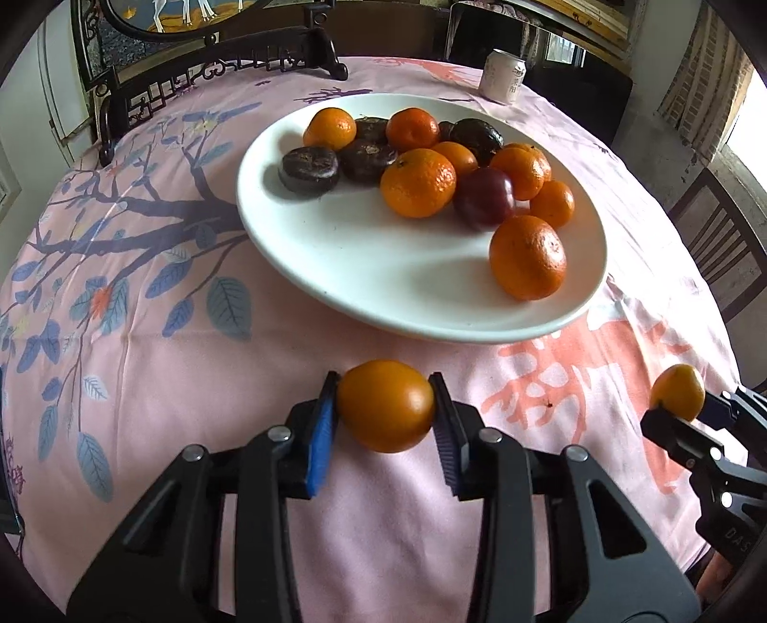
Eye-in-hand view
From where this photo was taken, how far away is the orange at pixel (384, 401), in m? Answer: approx. 0.094 m
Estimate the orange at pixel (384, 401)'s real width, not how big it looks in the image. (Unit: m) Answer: approx. 0.035 m
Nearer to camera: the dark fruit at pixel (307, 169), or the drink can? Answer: the dark fruit
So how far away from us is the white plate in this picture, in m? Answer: approx. 0.155 m
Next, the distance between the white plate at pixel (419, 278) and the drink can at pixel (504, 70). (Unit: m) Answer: approx. 0.407 m
